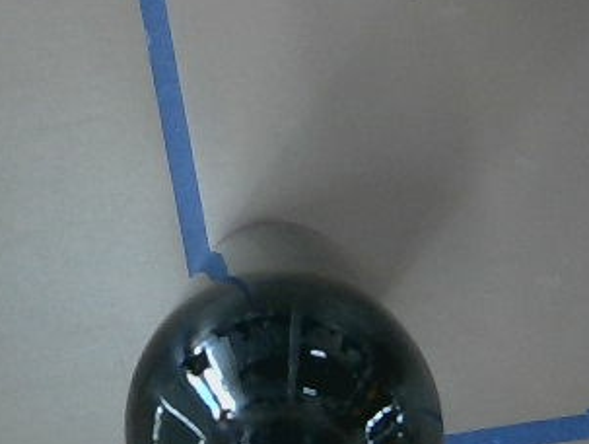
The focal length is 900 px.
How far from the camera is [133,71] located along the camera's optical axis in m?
0.34

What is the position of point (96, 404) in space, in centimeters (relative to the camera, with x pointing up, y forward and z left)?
(-7.3, 36.0, 8.0)

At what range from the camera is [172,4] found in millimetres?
343

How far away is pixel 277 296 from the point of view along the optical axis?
0.689ft

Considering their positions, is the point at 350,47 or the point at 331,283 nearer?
the point at 331,283

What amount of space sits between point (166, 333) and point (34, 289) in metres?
0.16

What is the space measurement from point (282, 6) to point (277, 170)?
6.3cm

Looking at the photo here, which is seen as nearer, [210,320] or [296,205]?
[210,320]

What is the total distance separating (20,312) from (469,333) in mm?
178

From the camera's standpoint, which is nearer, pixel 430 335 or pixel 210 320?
pixel 210 320

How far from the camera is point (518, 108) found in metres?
0.35

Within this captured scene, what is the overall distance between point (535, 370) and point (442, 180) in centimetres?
8.3

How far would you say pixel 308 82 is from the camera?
34.7 cm

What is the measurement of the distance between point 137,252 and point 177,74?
0.07 meters

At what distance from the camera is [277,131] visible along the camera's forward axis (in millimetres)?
349

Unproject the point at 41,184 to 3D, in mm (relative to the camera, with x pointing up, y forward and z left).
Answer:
(15, 350, 100)

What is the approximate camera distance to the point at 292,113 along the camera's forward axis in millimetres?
348

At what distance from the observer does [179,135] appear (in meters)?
0.35

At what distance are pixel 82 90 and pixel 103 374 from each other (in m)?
0.11

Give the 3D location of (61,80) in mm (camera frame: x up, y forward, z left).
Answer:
(55, 345, 92)

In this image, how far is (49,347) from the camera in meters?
0.36
